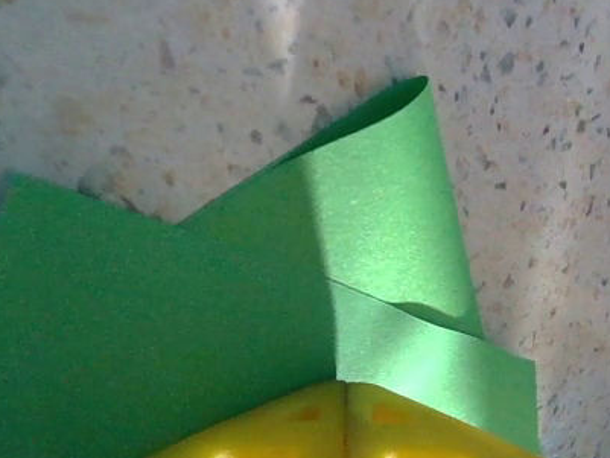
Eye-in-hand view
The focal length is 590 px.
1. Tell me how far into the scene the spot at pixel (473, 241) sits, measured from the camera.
10.2 cm
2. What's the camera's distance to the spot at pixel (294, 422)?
7.8 cm
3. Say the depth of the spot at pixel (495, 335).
11.8 cm
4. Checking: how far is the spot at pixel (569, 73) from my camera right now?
10.1 cm
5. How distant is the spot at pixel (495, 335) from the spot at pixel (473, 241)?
2.6 cm
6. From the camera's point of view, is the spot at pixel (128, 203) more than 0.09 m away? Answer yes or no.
no
